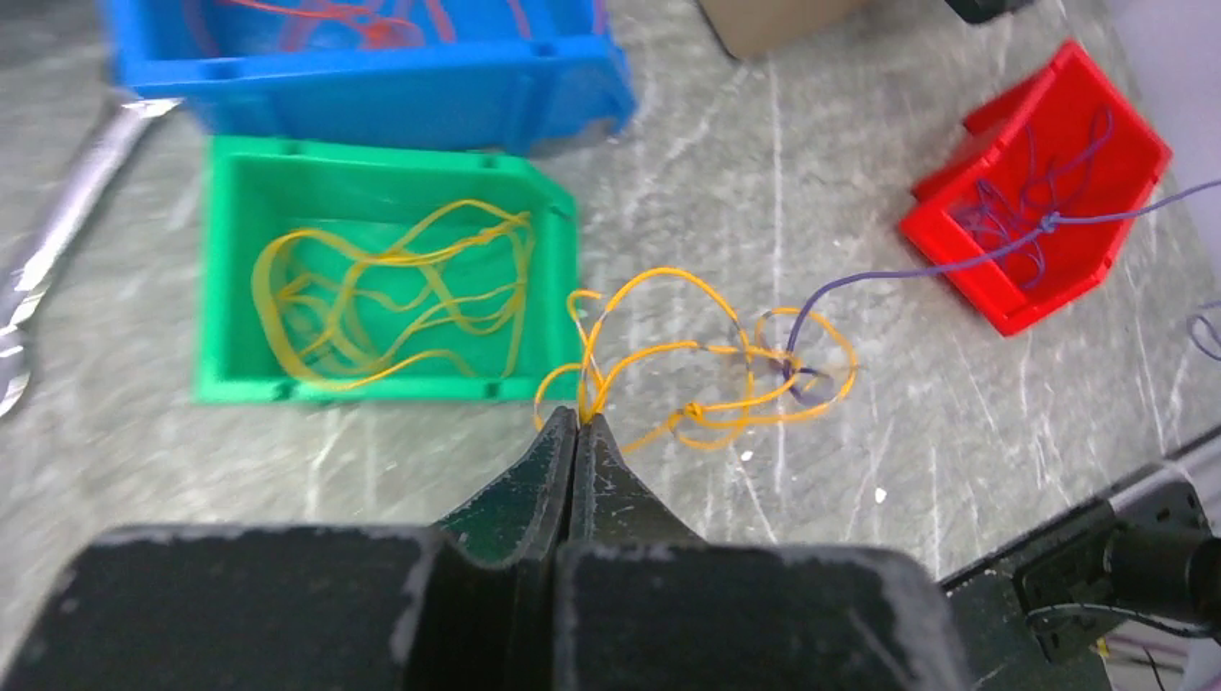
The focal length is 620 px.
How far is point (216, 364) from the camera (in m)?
0.259
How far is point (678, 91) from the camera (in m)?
0.436
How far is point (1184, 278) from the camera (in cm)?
55.5
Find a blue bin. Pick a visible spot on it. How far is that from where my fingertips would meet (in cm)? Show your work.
Where the fingertips would meet: at (583, 422), depth ≈ 14.9 cm
Blue bin: at (506, 85), depth ≈ 30.4 cm
Forward = object depth - fingertip depth = 30.4 - 14.9 = 15.5 cm
Right of the fingertips ≈ -4.4 cm
Down from the fingertips ≈ -14.7 cm
Total distance = √(forward² + right² + down²) = √(15.5² + (-4.4)² + (-14.7)²) = 21.8 cm
